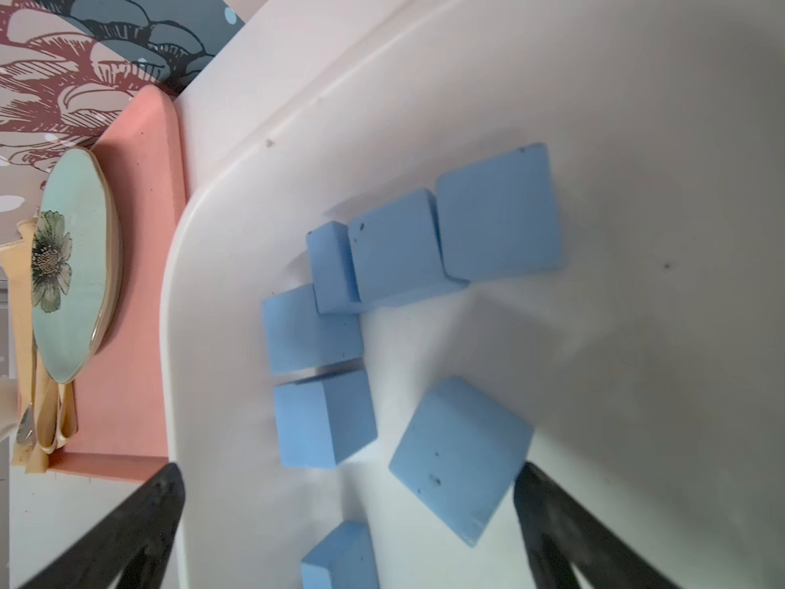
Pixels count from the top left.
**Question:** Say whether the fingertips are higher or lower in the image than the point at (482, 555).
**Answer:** Higher

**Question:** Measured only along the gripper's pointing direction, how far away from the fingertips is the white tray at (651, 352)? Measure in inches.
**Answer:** Approximately 0.6 inches

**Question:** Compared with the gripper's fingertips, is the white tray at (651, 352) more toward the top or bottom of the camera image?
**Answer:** Top

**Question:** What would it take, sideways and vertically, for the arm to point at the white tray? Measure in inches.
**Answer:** Right 3.4 inches and up 1.2 inches

